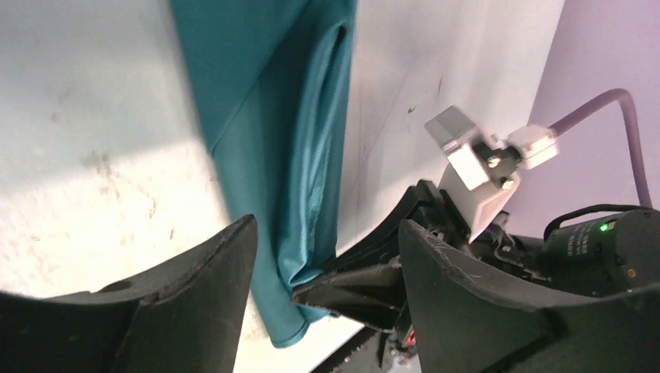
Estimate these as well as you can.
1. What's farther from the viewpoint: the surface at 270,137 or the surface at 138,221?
the surface at 270,137
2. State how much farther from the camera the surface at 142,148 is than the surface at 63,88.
27 millimeters
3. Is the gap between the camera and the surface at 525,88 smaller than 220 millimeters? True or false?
false
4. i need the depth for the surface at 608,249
174 millimeters
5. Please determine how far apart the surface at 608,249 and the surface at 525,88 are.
401 millimeters
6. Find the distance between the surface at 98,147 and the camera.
141 millimeters
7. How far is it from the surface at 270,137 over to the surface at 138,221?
81 millimeters
